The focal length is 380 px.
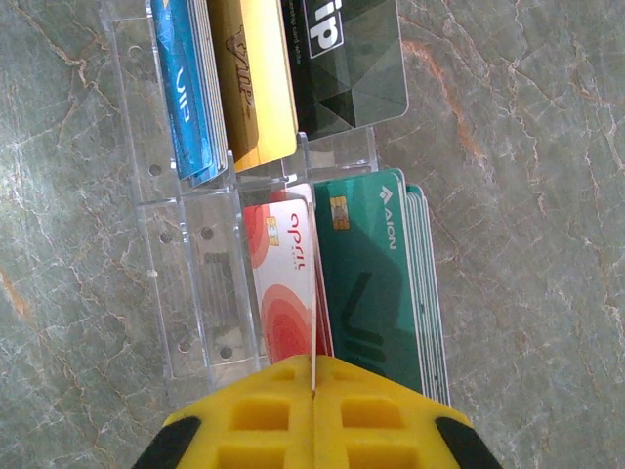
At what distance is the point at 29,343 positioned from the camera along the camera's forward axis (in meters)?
0.20

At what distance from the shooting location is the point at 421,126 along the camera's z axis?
0.23 metres

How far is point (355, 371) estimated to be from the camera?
0.265 ft

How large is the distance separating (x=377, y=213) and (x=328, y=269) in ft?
0.10

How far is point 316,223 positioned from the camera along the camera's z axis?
134 millimetres

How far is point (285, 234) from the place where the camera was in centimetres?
13.4

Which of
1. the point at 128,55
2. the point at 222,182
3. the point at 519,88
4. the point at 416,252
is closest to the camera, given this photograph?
the point at 416,252

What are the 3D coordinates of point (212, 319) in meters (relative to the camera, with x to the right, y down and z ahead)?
(-0.058, 0.049, 0.214)

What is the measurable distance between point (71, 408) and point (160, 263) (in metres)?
0.09

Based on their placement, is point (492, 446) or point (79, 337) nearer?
point (79, 337)

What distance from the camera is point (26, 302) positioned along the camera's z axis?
200 mm

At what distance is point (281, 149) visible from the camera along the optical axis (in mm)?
130

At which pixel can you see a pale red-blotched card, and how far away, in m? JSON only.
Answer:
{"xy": [283, 292], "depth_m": 0.143}

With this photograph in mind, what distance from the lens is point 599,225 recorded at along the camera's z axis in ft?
0.82

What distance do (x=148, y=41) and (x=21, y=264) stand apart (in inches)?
5.31

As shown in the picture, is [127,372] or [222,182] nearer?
[222,182]

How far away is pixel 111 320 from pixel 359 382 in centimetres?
17.9

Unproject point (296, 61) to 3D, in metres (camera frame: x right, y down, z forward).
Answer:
(-0.007, -0.060, 0.135)
